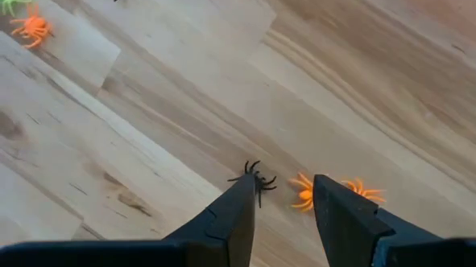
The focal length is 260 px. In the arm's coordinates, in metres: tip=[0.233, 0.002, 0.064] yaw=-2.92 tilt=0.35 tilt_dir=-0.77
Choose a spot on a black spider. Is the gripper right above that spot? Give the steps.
Black spider: pixel (260, 180)
Going straight down, the gripper lands at: (299, 160)
Offset right in the picture ~ -0.028 m
Offset up in the picture ~ -0.014 m
Picture right, in the arm's axes = (cos(yaw), sin(yaw)) = (cos(-2.92), sin(-2.92)) = (-0.976, -0.220)
Picture up, in the arm's axes = (-sin(yaw), cos(yaw)) = (0.220, -0.976)
Move = offset right * picture right + offset up * picture up = -0.028 * (-0.976, -0.220) + (-0.014) * (0.220, -0.976) = (0.024, 0.020) m
New position = tip + move = (0.233, 0.002) + (0.024, 0.020) = (0.257, 0.022) m
Distance to move = sqrt(0.024**2 + 0.020**2) = 0.031 m
Lined up (within 0.02 m)? 0.031 >= 0.02, so no
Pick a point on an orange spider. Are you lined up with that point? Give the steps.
Orange spider: pixel (35, 29)
Going straight down, the gripper lands at: (299, 160)
Offset right in the picture ~ -0.208 m
Offset up in the picture ~ 0.100 m
Picture right, in the arm's axes = (cos(yaw), sin(yaw)) = (cos(-2.92), sin(-2.92)) = (-0.976, -0.220)
Picture up, in the arm's axes = (-sin(yaw), cos(yaw)) = (0.220, -0.976)
Move = offset right * picture right + offset up * picture up = -0.208 * (-0.976, -0.220) + 0.100 * (0.220, -0.976) = (0.225, -0.052) m
New position = tip + move = (0.233, 0.002) + (0.225, -0.052) = (0.458, -0.050) m
Distance to move = sqrt(0.225**2 + (-0.052)**2) = 0.231 m
Lined up (within 0.02 m)? 0.231 >= 0.02, so no
